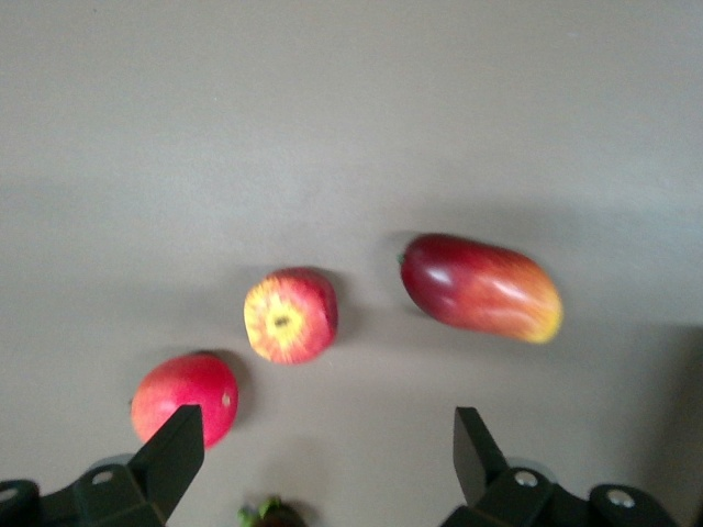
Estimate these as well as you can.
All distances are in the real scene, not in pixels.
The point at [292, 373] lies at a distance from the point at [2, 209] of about 29 cm.
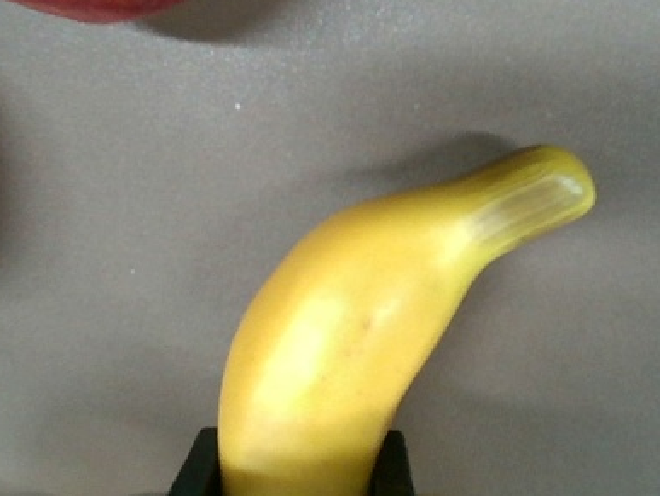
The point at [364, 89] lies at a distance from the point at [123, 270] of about 8 cm.
